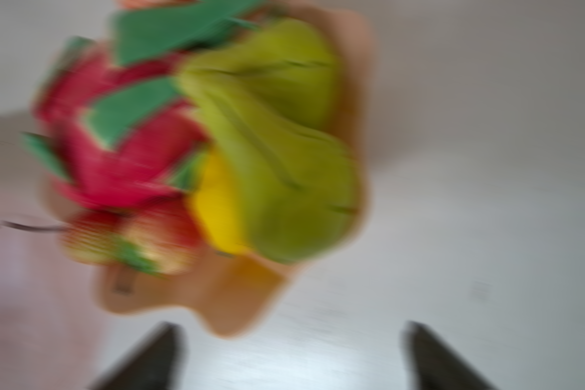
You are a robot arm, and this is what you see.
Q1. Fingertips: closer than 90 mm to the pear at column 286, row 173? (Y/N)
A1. Y

